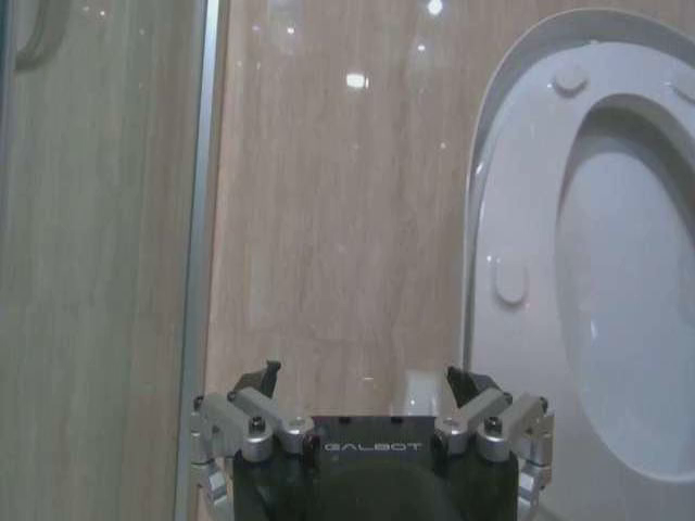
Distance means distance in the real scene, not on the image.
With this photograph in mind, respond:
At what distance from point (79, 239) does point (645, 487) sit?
2.911ft

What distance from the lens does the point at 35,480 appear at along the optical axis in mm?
664

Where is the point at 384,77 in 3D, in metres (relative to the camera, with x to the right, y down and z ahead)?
(0.076, -0.285, 0.710)

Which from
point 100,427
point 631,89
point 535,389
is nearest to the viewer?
point 535,389

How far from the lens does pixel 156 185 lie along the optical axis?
668 mm

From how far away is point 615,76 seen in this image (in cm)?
41.9

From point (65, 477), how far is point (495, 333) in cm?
77.0

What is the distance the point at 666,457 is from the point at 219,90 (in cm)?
78.1

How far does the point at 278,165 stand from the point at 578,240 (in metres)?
0.519

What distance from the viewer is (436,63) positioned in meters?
0.708

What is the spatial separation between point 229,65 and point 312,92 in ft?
0.557

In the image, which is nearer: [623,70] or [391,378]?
[623,70]

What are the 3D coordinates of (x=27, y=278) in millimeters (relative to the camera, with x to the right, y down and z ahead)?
(-617, 17, 687)

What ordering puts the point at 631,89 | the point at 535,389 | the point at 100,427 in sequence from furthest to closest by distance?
the point at 100,427 → the point at 631,89 → the point at 535,389

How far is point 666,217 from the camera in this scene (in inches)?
16.07

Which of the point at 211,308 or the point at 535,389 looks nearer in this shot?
the point at 535,389

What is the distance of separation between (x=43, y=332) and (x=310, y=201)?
1.771ft

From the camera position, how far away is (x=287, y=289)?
0.695m

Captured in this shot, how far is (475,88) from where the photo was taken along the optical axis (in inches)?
27.97

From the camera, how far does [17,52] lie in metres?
0.701

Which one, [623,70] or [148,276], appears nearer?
[623,70]

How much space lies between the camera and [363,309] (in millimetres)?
701

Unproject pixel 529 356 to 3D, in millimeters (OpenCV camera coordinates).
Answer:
(172, 64, 332)
